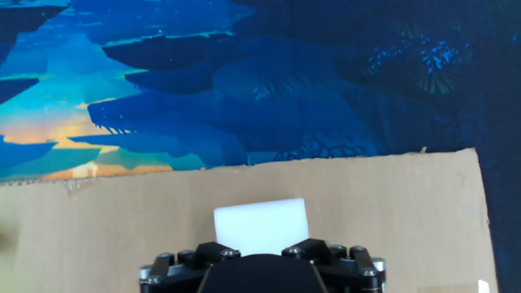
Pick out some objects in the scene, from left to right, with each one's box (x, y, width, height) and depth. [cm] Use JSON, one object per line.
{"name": "brown cardboard sheet", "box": [0, 150, 497, 143], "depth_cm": 30.8}
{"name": "white foam block", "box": [214, 199, 95, 57], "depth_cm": 27.6}

